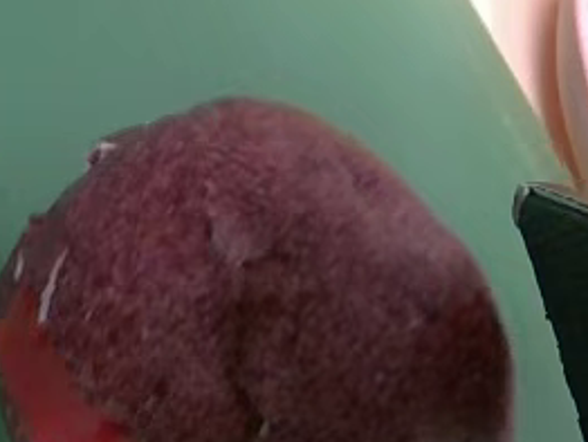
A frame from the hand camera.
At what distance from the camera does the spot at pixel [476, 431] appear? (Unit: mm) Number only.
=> 99
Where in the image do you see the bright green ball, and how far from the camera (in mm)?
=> Not in the image
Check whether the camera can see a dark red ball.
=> Yes
